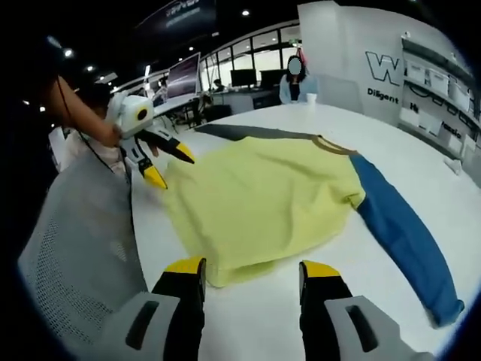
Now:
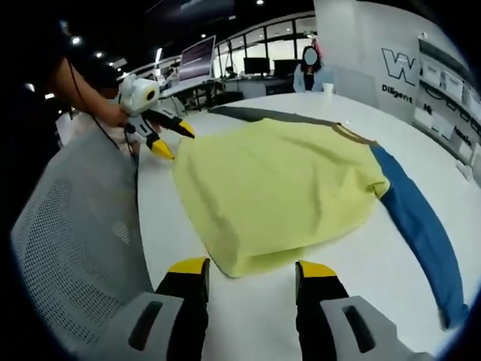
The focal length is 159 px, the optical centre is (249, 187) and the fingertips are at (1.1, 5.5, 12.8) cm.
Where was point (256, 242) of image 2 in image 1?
[235, 256]
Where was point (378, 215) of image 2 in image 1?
[353, 225]
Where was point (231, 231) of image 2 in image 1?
[214, 247]
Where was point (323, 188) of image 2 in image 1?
[296, 204]
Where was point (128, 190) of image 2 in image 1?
[122, 211]
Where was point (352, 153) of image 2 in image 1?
[329, 166]
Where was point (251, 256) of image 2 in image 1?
[232, 268]
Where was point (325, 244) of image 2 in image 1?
[298, 256]
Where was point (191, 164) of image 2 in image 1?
[179, 186]
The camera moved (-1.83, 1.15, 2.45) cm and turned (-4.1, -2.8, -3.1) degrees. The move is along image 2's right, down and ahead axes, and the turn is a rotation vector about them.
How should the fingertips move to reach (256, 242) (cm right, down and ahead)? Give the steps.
In image 1: (235, 256)
Lens distortion: too large to triangulate
Estimated depth: about 14.7 cm
Right of the camera = (x - centre x) * depth / focal length = (256 - 249) * 14.7 / 159 = 0.6 cm
Down from the camera = (y - centre y) * depth / focal length = (242 - 187) * 14.7 / 159 = 5.1 cm
Offset = (right, down, depth) - fingertips = (0.6, 5.1, 14.7) - (1.1, 5.5, 12.8) = (-0.5, -0.4, 1.9) cm
Between the fingers? no
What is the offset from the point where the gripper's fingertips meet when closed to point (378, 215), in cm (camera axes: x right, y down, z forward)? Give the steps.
In image 1: (353, 225)
Lens distortion: too large to triangulate
Estimated depth: about 15.4 cm
Right of the camera: about 16.7 cm
Down from the camera: about 3.6 cm
Offset = (right, down, depth) - fingertips = (16.7, 3.6, 15.4) - (1.1, 5.5, 12.8) = (15.6, -1.9, 2.6) cm
Between the fingers? no
